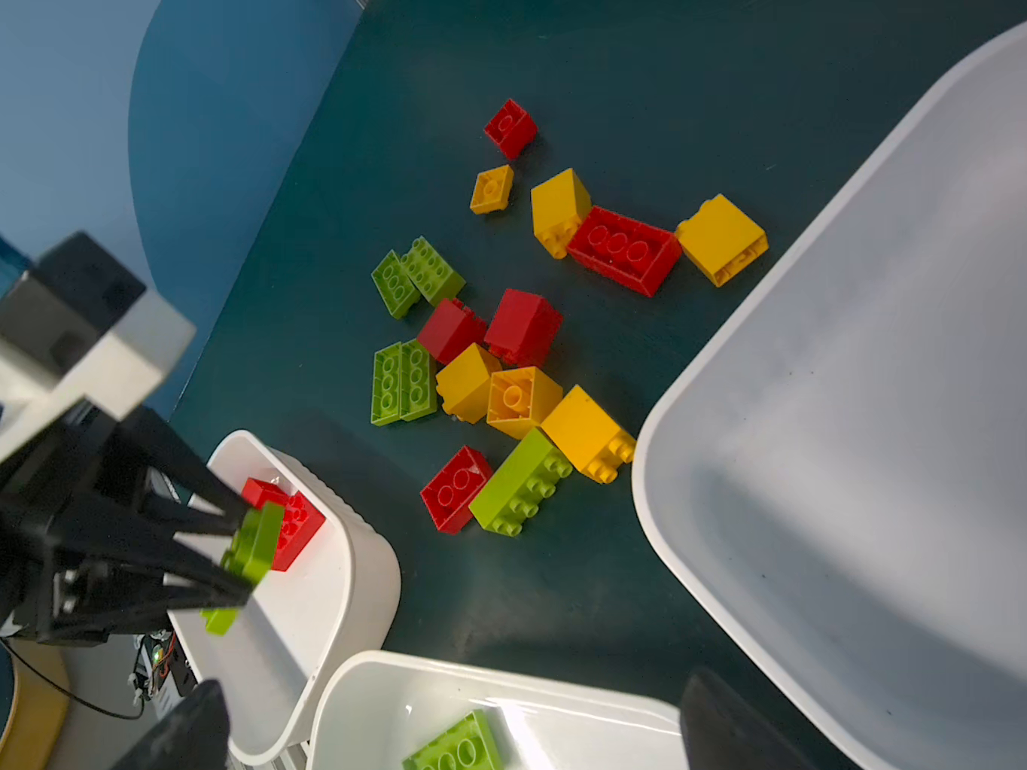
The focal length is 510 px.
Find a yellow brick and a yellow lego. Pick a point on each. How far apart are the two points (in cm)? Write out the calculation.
Yellow brick: pixel (557, 200), depth ~ 34.6 cm
Yellow lego: pixel (723, 241), depth ~ 28.1 cm
Offset across the image ~ 9.0 cm
Depth offset = 34.6 - 28.1 = 6.5 cm
Total distance = sqrt(offset across the image**2 + depth offset**2) = sqrt(9.0**2 + 6.5**2) = 11.1 cm
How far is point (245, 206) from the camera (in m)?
0.730
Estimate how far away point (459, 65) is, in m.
0.521
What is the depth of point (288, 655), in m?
0.425
